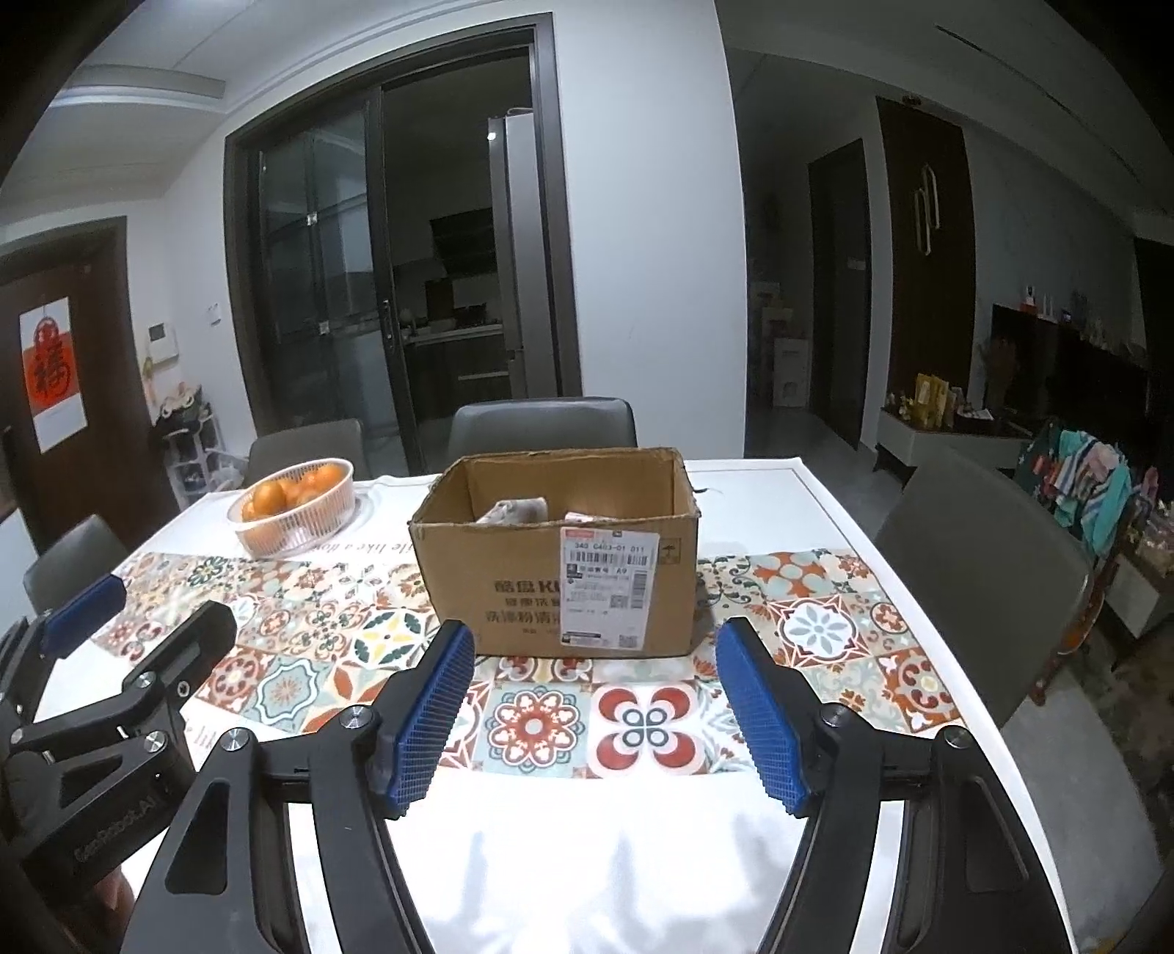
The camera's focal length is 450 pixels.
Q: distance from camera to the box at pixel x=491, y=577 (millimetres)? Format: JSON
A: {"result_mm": 361}
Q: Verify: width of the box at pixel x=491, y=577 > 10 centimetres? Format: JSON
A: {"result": true}
